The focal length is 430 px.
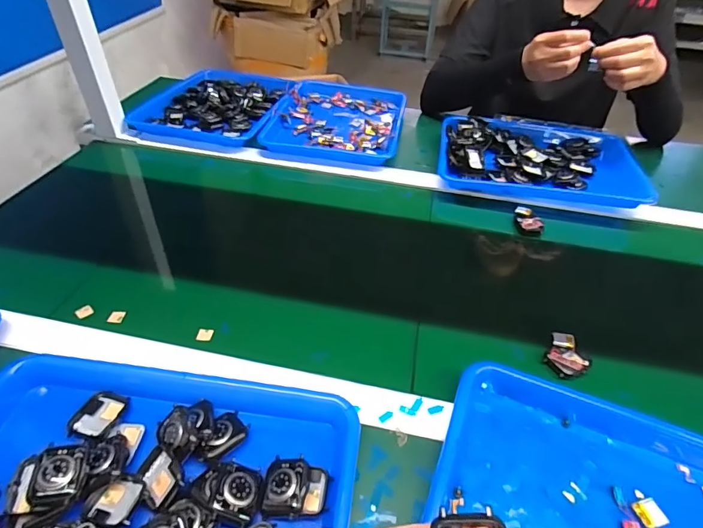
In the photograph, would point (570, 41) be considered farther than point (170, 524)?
Yes

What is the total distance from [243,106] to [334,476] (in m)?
0.730

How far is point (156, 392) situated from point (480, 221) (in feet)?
1.628

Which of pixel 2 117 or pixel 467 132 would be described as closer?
pixel 467 132

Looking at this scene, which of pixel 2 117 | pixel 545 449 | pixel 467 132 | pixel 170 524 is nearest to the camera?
pixel 170 524

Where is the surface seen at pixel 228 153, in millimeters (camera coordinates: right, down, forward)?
(-218, -196, 768)

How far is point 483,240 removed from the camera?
0.923 meters

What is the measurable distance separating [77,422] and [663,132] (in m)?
1.044

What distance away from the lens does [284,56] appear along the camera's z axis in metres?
1.812

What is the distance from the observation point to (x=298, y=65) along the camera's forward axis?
6.049ft

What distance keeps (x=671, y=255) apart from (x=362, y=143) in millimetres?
527

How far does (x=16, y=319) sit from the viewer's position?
462mm

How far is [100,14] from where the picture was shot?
4.451ft

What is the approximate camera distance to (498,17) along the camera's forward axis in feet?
2.878

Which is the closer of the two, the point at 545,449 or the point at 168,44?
the point at 545,449

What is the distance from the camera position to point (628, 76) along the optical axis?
26.14 inches

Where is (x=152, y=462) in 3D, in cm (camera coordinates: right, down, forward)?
(-16.4, 16.3, 35.9)

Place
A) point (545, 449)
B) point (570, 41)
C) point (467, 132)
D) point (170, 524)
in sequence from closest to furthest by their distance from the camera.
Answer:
point (170, 524)
point (545, 449)
point (570, 41)
point (467, 132)

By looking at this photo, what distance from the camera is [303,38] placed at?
1770mm

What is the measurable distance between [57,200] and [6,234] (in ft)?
0.317

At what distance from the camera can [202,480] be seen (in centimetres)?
34.8

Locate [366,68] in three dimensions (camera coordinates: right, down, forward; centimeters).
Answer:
(9.0, -117.2, 260.7)

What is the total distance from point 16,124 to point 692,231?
1.636 m
